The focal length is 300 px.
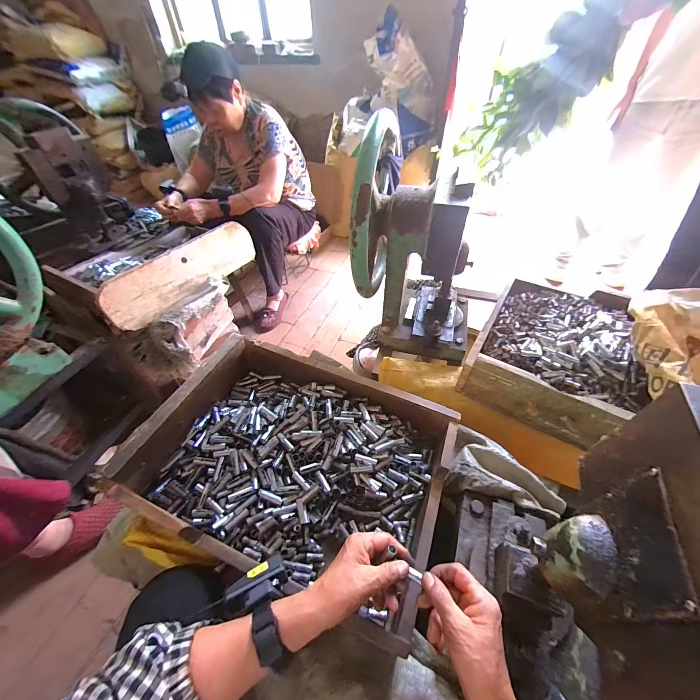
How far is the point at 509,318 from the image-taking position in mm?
774

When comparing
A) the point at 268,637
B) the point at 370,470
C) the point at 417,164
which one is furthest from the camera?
the point at 417,164

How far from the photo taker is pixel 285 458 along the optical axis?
1.678ft

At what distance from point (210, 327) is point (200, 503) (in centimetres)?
68.7

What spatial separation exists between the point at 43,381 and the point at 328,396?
0.664 metres

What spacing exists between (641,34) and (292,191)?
1.339 meters

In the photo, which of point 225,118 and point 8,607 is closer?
point 8,607

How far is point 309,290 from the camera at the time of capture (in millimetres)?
1637

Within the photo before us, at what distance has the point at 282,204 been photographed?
1275mm

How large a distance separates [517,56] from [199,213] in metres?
1.411

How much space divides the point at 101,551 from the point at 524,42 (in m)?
2.003

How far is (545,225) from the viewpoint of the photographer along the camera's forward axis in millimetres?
1697

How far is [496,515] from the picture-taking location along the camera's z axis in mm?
459

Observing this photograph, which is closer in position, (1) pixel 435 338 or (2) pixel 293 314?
(1) pixel 435 338

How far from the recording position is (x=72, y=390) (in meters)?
0.827

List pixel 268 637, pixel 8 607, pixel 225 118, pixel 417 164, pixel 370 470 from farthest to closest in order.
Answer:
pixel 417 164 → pixel 225 118 → pixel 8 607 → pixel 370 470 → pixel 268 637

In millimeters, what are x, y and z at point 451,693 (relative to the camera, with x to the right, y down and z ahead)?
(123, 414, 365)

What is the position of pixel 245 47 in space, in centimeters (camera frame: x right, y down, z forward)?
(-68.0, -197.2, 196.8)

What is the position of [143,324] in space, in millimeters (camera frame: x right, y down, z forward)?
(-595, -74, 871)

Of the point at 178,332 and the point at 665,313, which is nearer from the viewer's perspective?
the point at 665,313

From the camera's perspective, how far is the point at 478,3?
3.824 ft

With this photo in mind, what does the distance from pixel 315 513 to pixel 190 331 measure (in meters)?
0.706

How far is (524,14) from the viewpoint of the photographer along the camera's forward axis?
1142 millimetres
